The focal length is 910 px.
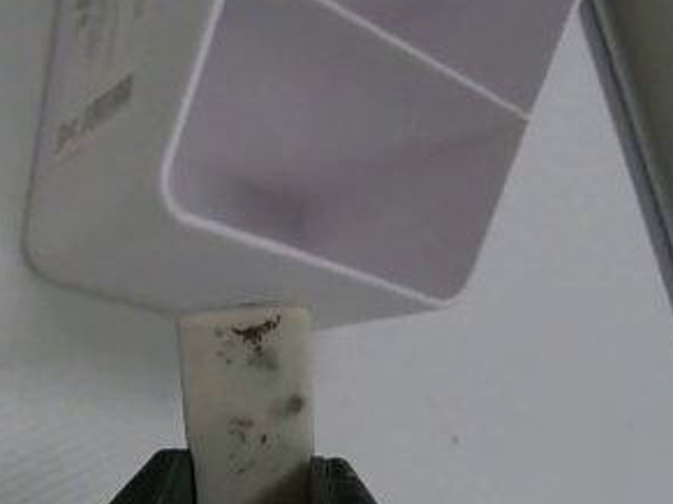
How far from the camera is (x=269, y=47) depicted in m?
0.203

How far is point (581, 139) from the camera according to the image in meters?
0.427

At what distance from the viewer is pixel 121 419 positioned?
0.241m

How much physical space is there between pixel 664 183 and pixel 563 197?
0.123 m

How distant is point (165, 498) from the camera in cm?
11.5

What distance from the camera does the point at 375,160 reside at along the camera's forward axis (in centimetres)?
25.1

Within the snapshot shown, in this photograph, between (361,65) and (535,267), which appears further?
(535,267)

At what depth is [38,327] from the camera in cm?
23.0

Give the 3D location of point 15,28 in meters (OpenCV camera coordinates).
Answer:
(-0.085, -0.059, 0.245)

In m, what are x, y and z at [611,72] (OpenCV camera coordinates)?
(0.137, -0.088, 0.474)

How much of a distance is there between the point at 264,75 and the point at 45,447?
107mm

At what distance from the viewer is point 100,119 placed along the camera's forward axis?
20.7 centimetres

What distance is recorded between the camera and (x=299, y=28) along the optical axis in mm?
198

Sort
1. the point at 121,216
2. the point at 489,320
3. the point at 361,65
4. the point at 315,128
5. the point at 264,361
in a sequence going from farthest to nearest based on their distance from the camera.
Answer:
the point at 489,320 → the point at 315,128 → the point at 361,65 → the point at 121,216 → the point at 264,361

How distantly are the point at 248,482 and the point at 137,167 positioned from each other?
0.247ft

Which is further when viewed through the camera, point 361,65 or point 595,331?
point 595,331

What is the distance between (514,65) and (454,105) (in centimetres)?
2.4

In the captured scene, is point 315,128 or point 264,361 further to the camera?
point 315,128

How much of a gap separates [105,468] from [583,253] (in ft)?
0.825

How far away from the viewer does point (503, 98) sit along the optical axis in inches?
9.48

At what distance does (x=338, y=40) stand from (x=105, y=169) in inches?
2.26

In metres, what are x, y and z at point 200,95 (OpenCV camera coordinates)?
(-0.033, -0.037, 0.224)

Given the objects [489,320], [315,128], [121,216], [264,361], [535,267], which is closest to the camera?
[264,361]
